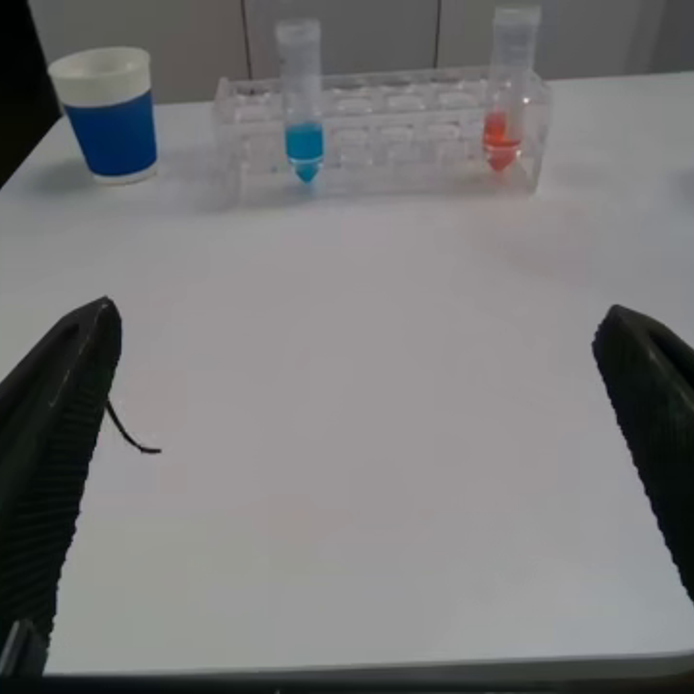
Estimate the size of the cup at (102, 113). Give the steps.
Real size ≈ 10.8 cm
Edge pixels: (97, 48), (109, 184)
Size in the image = √((109 - 97)² + (184 - 48)²) = 137 px
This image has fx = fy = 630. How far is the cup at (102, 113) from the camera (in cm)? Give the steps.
Distance from the camera = focal length · real size / size in the image = 630 · 10.8 / 137 = 49.7 cm
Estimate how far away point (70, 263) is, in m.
0.431
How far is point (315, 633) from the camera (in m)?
0.225
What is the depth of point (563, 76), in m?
1.141
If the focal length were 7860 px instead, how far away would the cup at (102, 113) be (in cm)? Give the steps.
Distance from the camera = focal length · real size / size in the image = 7860 · 10.8 / 137 = 619.6 cm
